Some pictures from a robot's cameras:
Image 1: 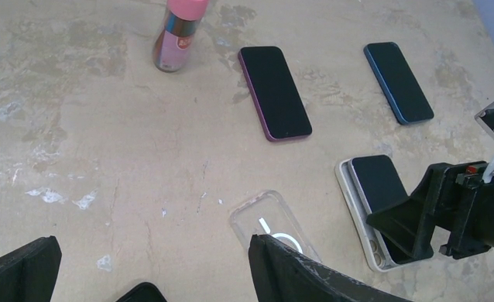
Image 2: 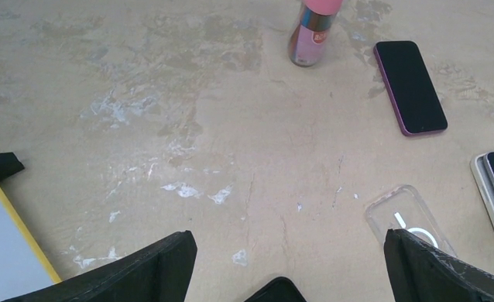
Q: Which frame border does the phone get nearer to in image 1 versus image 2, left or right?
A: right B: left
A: B: left
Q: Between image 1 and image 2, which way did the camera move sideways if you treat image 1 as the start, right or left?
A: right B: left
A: B: left
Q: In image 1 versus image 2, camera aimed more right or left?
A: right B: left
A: A: right
